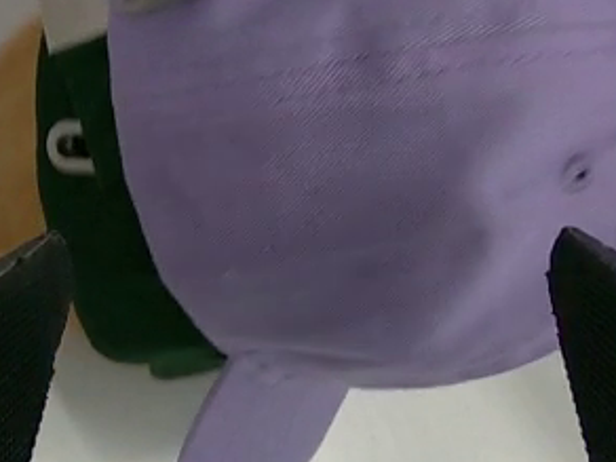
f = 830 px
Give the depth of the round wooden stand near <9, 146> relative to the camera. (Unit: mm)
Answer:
About 328 mm.
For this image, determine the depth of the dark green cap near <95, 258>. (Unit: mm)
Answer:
About 206 mm.
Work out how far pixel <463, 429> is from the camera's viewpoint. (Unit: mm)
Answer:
About 453 mm.
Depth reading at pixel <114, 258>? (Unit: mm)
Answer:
About 205 mm.
